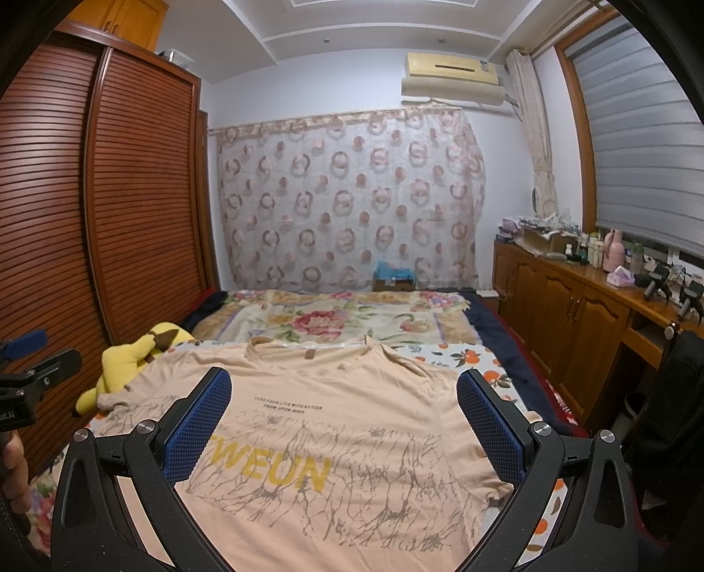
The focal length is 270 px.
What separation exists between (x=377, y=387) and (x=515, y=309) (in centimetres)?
185.2

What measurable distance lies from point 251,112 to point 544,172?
8.196 feet

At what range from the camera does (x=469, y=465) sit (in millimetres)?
233

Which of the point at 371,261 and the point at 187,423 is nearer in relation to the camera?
the point at 187,423

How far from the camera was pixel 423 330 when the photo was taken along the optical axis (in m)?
1.153

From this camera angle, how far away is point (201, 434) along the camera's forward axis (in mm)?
77

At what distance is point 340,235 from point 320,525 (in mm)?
2131

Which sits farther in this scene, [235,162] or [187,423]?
[235,162]

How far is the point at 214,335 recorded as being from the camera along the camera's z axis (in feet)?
3.547

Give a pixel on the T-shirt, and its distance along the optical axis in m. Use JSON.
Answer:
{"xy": [335, 440], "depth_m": 0.299}

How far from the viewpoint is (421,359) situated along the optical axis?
46.1 cm

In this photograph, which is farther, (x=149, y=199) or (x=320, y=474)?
(x=149, y=199)

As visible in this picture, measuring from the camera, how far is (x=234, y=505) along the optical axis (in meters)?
0.199

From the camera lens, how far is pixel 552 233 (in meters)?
1.292

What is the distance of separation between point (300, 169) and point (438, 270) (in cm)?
142.3

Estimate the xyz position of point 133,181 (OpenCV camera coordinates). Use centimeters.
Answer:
(-87.1, -45.7, 80.1)

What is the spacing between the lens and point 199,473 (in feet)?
0.772

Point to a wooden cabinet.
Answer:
(585,308)

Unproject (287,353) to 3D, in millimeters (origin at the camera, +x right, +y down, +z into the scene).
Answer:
(-106, 114, 492)
